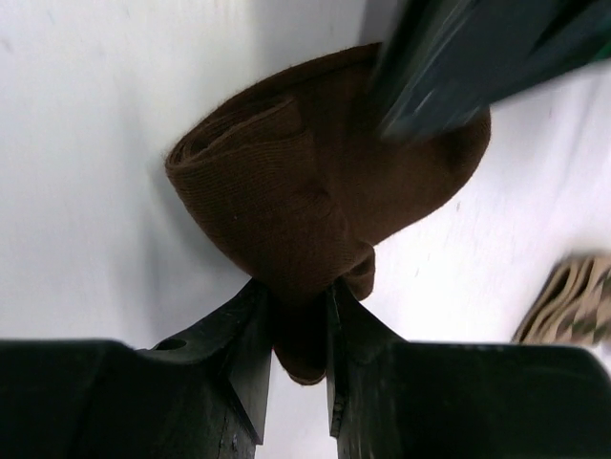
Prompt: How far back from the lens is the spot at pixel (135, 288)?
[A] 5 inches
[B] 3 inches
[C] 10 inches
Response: A

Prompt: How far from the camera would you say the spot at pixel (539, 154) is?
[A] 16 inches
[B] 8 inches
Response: B

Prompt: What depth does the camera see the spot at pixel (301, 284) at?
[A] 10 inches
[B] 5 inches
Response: B

